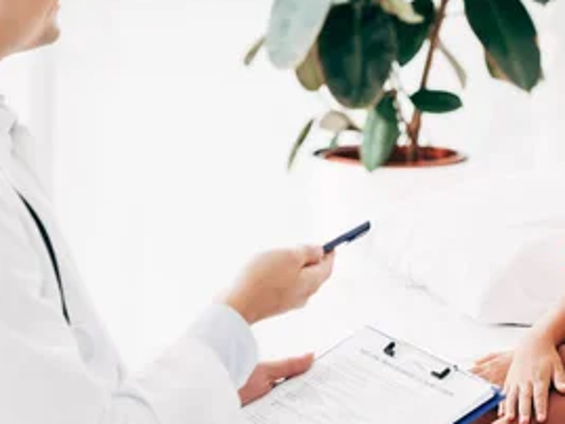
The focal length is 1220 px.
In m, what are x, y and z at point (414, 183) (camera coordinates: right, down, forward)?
(0.29, -0.06, 2.63)

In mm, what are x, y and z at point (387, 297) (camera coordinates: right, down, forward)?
(183, 147, 2112)

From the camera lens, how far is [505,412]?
152cm

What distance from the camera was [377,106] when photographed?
264 centimetres

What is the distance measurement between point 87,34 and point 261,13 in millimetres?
436

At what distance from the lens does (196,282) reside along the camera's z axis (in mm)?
3075

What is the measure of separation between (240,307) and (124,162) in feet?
6.27

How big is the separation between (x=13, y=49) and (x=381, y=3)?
1595 millimetres

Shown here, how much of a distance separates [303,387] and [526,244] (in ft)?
2.40

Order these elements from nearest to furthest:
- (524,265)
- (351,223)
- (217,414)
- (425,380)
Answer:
(217,414) < (425,380) < (524,265) < (351,223)

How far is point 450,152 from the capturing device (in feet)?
9.33

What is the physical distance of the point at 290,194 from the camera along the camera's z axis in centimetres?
308

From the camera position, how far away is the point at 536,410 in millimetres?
1495

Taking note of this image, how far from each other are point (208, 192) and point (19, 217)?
2.11 metres

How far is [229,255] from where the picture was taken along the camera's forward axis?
3086 millimetres

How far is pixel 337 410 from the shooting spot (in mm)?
1249

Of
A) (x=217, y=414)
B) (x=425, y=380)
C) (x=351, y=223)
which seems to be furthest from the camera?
(x=351, y=223)

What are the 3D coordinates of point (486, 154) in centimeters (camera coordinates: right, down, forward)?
(51, -14, 303)

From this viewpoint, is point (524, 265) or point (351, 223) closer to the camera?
point (524, 265)

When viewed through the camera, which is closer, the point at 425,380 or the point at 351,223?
the point at 425,380

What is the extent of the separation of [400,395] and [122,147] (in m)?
1.82

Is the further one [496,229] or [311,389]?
[496,229]

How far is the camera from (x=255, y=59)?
298 centimetres
